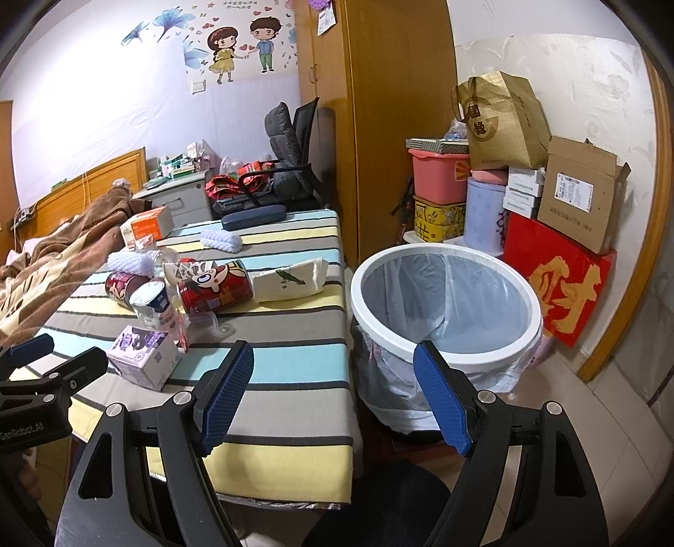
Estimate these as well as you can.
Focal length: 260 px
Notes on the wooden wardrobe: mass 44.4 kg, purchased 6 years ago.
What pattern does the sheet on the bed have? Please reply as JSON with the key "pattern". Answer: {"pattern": "stripes"}
Tell me the distance between the camera and the spot at <177, 390>. Answer: About 193 mm
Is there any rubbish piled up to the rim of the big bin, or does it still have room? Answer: The bin still has plenty of room and isn't filled to the rim.
depth of the spot at <409, 239> Answer: About 1049 mm
By what amount is the spot at <489, 177> deeper than the spot at <405, 368>? Answer: About 483 mm
How much distance separates the camera from the round white bin at <446, 298>? Answer: About 398 mm
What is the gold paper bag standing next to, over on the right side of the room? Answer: A brown cardboard box
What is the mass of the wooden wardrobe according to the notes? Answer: The wooden wardrobe has a mass of 44.4 kg.
